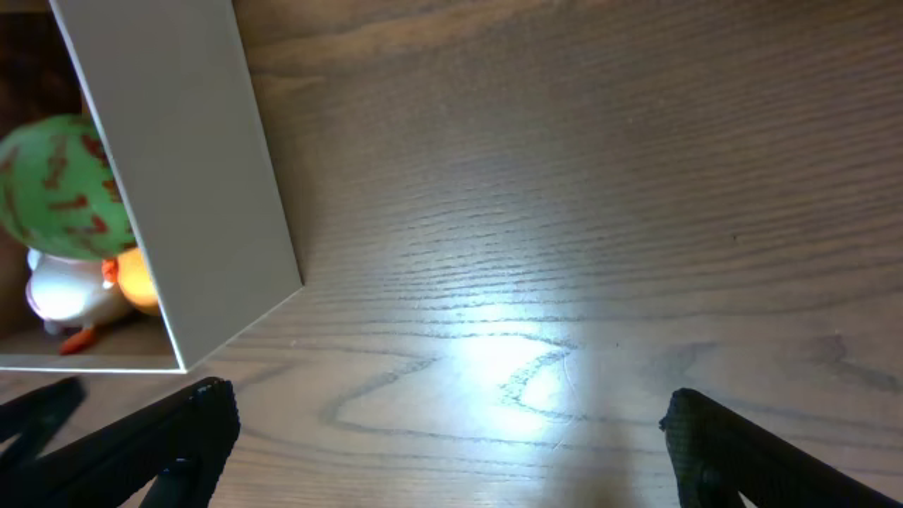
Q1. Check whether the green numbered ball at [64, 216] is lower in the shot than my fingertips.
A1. No.

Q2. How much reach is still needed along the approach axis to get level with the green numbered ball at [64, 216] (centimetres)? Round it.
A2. 12 centimeters from the fingertips.

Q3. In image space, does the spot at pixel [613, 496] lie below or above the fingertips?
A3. The spot at pixel [613, 496] appears below the fingertips in the image.

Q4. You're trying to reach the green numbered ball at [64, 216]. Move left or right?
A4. Left, that's it.

